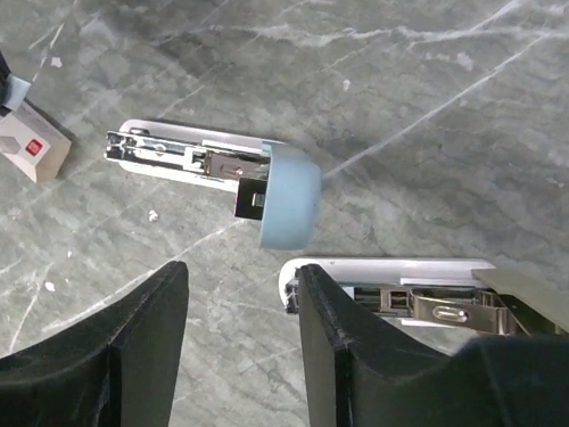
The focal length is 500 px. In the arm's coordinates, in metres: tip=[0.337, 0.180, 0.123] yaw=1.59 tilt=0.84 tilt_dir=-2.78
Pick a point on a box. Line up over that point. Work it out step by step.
Box: pixel (19, 132)
Where the gripper would land: (329, 229)
Offset right in the image ≈ -0.181 m
Offset up in the image ≈ 0.053 m
Image right, in the arm's axes = (cos(yaw), sin(yaw)) = (cos(1.59), sin(1.59)) = (-0.019, 1.000)
Image up, in the arm's axes = (-sin(yaw), cos(yaw)) = (-1.000, -0.019)
Move = offset right * image right + offset up * image up = -0.181 * (-0.019, 1.000) + 0.053 * (-1.000, -0.019) = (-0.050, -0.182) m
Goal = tip + move = (0.337, 0.180) + (-0.050, -0.182) = (0.287, -0.002) m
Length of the move = sqrt((-0.050)^2 + (-0.182)^2) = 0.189 m
Lined up before the move (within 0.02 m)? 0.189 >= 0.02, so no
